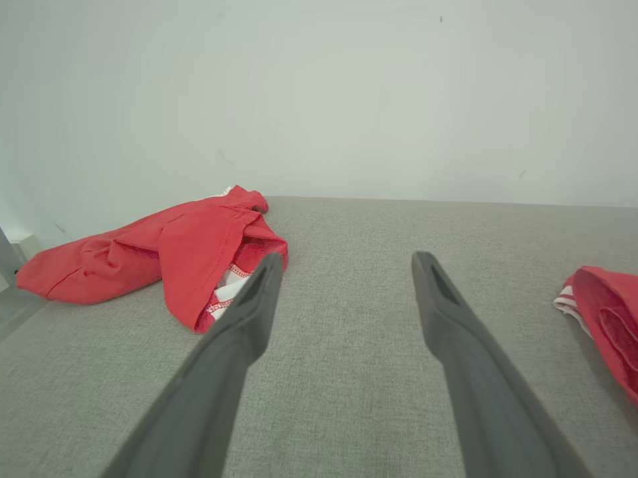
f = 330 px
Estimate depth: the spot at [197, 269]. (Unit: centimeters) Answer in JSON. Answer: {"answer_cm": 29.4}
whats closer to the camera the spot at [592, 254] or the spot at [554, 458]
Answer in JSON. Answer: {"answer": "spot at [554, 458]"}
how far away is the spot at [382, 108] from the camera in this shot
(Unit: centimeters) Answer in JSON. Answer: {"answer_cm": 57.3}
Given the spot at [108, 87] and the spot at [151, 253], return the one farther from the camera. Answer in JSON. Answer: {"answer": "spot at [108, 87]"}
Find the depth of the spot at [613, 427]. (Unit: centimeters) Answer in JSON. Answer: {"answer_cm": 16.8}
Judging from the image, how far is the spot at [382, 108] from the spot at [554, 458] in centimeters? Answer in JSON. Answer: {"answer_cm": 59.5}
